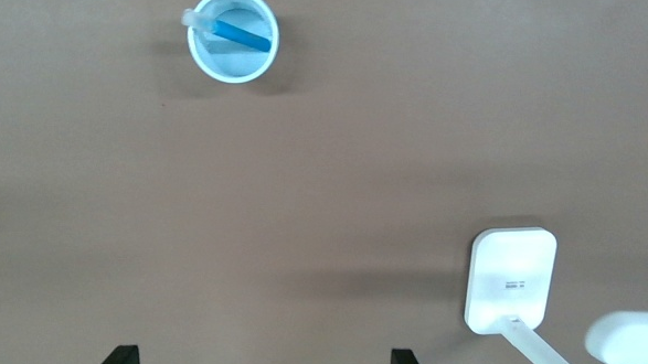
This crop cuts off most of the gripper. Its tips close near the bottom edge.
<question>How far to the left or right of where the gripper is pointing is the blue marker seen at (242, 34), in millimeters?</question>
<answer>48mm to the left</answer>
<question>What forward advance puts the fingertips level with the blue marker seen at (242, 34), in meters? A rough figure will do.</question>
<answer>0.34m</answer>
